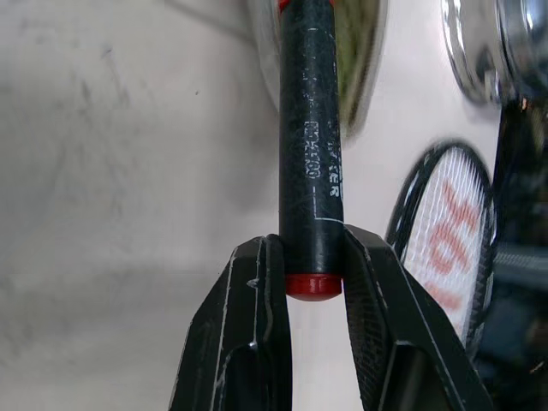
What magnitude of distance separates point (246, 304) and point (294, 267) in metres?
0.028

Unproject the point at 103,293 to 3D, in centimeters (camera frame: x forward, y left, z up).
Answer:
(15.5, 7.7, -4.1)

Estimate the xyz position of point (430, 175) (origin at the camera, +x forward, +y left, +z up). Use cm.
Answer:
(34.3, -16.4, 3.1)

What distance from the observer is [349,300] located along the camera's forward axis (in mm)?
86

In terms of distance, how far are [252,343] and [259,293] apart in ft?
0.037

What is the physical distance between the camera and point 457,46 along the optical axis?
38.5cm

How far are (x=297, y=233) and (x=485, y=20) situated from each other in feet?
1.339

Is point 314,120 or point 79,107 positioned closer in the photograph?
point 314,120

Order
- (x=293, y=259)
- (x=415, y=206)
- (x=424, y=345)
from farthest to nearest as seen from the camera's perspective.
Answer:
(x=415, y=206) → (x=293, y=259) → (x=424, y=345)

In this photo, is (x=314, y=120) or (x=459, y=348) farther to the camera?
(x=314, y=120)

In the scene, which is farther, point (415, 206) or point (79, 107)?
point (415, 206)

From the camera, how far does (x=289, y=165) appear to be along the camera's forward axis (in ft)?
0.322

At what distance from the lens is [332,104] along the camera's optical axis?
0.336 feet

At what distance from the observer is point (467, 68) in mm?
392

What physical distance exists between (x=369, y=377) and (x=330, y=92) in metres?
0.078

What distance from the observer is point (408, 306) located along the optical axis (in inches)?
2.51

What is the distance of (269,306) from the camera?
6.5 cm

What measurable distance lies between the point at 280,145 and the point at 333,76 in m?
0.028

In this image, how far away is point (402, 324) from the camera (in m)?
0.060

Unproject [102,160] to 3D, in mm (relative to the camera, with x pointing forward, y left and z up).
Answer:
(154, 77, 20)

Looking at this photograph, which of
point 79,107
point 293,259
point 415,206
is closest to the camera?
point 293,259

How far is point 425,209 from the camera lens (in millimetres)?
349
